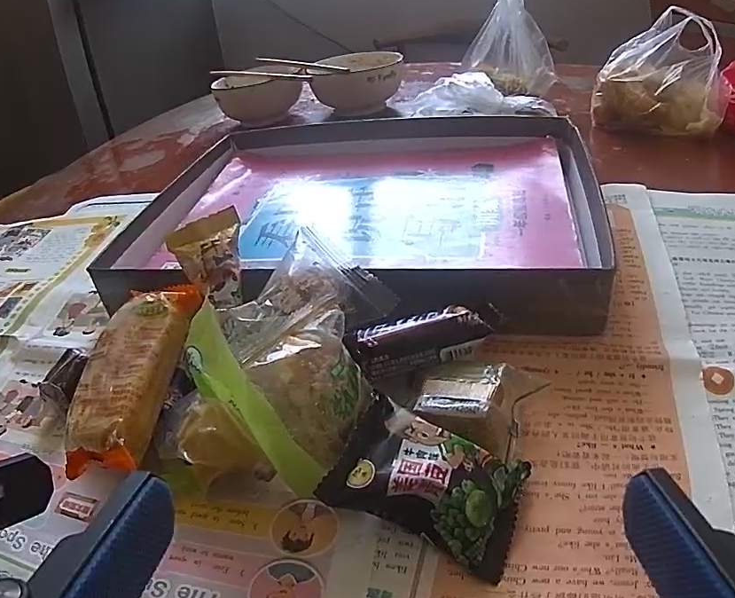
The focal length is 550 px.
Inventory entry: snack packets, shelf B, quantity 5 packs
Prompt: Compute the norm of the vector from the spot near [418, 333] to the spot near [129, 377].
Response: 12.4 centimetres.

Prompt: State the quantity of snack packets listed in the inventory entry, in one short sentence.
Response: The listed quantity is 5 packs.

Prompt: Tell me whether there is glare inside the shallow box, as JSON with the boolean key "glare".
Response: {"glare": true}

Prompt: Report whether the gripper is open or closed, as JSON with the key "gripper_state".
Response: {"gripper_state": "open"}

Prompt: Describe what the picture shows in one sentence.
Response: A pile of packaged snacks lies on newspapers in front of an open shallow box, with bowls, chopsticks and plastic bags farther back on a table.

